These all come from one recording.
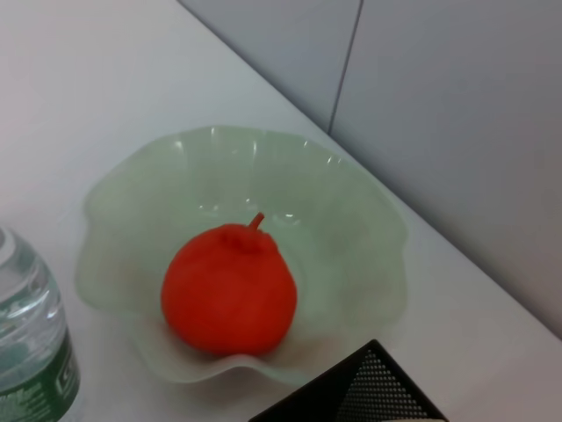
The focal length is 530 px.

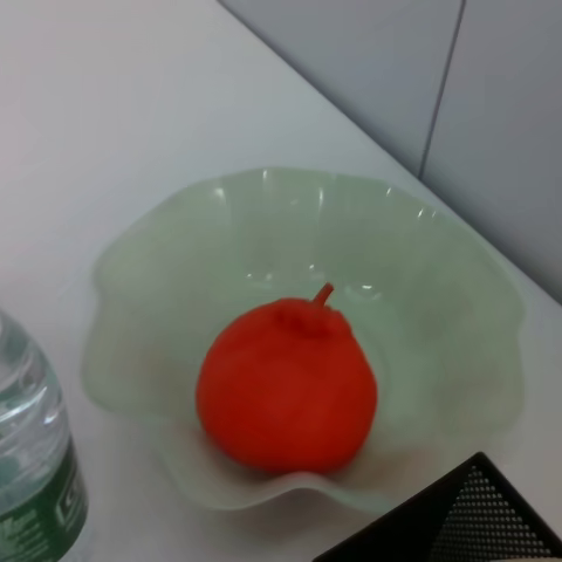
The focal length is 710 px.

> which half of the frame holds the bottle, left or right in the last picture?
left
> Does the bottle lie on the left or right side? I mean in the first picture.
left
